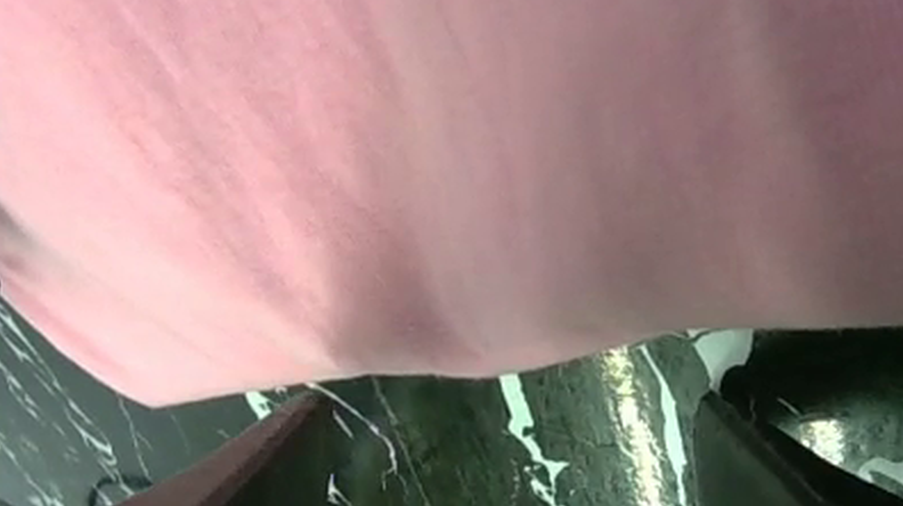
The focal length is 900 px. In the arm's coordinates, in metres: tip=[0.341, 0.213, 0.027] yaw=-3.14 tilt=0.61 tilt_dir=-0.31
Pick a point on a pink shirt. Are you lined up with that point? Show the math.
Pink shirt: pixel (302, 62)
Going straight down, the gripper lands at: (572, 351)
Gap right in the image ≈ -0.028 m
Gap up in the image ≈ 0.059 m
Image right, in the arm's axes = (cos(yaw), sin(yaw)) = (cos(-3.14), sin(-3.14)) = (-1.000, -0.002)
Image up, in the arm's axes = (-sin(yaw), cos(yaw)) = (0.002, -1.000)
Move = gap right × image right + gap up × image up = -0.028 × (-1.000, -0.002) + 0.059 × (0.002, -1.000) = (0.028, -0.059) m
New position = tip + move = (0.341, 0.213) + (0.028, -0.059) = (0.369, 0.154) m
Distance to move = √(0.028² + (-0.059)²) = 0.065 m
Lined up (within 0.02 m)? 0.065 ≥ 0.02, so no
